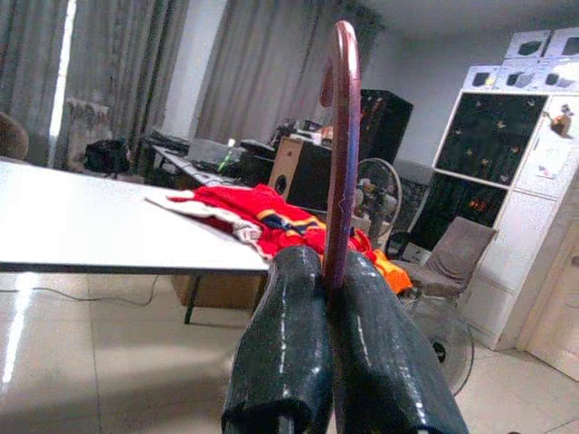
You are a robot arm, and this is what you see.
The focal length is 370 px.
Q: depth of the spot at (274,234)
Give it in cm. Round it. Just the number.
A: 109
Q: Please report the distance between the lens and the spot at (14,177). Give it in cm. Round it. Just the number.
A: 94
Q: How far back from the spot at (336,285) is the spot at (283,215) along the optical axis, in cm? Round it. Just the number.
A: 111
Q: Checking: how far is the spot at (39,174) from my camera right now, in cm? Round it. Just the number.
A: 104
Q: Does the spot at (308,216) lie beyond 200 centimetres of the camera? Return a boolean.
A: false
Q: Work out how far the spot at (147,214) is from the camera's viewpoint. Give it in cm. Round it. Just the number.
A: 100
